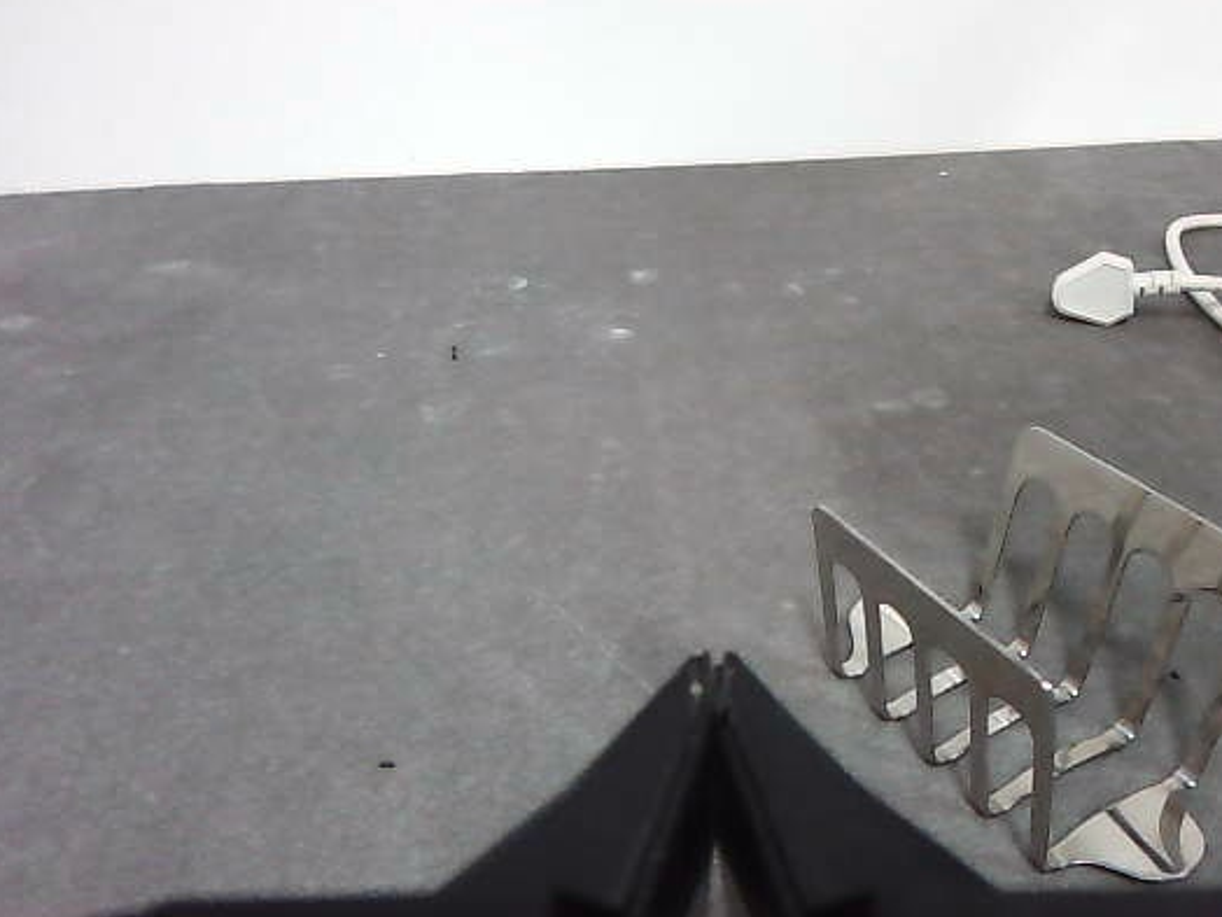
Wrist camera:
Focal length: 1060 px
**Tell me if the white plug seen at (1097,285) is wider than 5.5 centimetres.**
no

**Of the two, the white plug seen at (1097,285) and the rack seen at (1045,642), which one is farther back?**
the white plug

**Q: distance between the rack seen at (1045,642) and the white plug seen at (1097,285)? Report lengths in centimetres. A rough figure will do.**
25 centimetres

